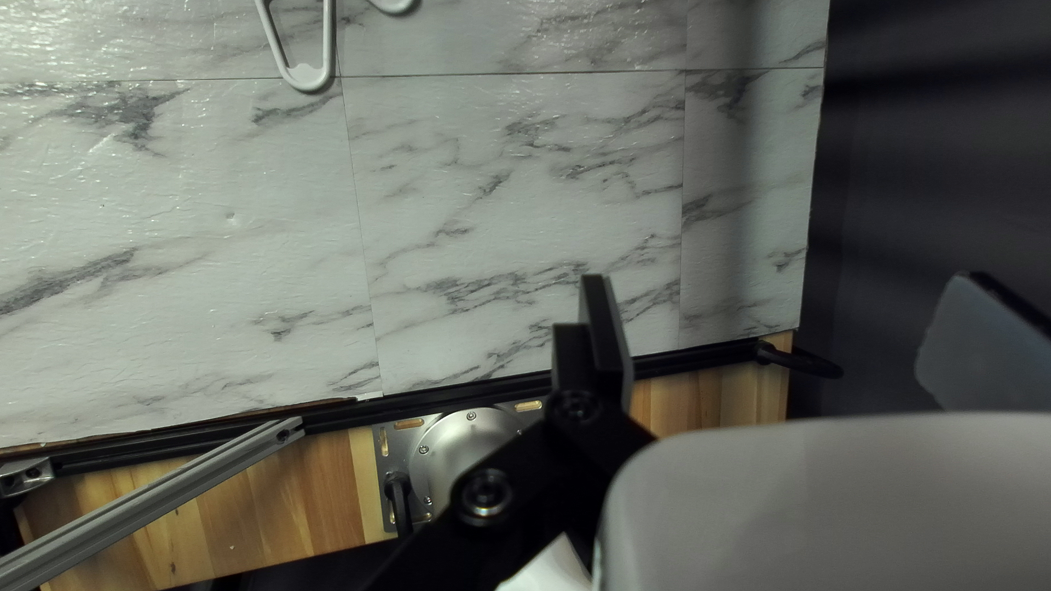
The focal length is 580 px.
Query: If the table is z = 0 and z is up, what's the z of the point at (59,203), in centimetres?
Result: 0.0 centimeters
